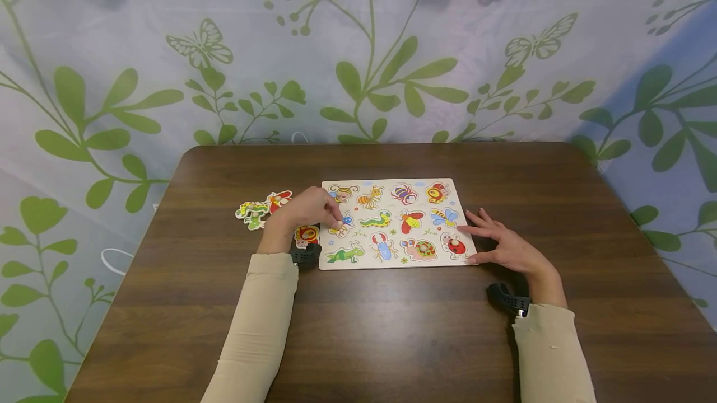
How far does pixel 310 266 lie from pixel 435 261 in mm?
233

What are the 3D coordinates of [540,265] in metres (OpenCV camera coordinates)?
(0.296, 0.110, 0.417)

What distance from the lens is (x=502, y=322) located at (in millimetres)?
437

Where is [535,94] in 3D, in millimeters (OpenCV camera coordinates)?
(397, -262, 575)

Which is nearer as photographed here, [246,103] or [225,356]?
[225,356]

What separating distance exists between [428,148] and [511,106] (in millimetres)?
208

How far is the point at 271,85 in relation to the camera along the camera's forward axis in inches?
21.56

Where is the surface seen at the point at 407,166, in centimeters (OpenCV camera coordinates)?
(12.9, -9.7, 63.2)

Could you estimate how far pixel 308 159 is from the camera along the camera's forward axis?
637mm

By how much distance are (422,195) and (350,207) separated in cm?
16.1

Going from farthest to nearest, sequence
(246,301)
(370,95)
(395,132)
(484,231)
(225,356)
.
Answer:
(395,132) > (370,95) > (484,231) > (246,301) > (225,356)

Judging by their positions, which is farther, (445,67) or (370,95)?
(370,95)

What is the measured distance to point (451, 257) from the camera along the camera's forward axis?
1.619 ft

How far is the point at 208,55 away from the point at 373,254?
1.697 ft

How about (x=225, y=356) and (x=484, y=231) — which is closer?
(x=225, y=356)

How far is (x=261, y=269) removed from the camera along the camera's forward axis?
1.316 ft

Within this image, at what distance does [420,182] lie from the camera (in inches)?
23.58

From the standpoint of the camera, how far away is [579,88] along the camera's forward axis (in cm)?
54.6

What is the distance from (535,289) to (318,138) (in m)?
0.573

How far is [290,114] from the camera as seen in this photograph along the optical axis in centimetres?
61.6

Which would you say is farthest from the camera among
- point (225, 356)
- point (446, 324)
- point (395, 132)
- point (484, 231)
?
point (395, 132)

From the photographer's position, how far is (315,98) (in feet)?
1.859

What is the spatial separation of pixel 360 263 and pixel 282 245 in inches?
6.01
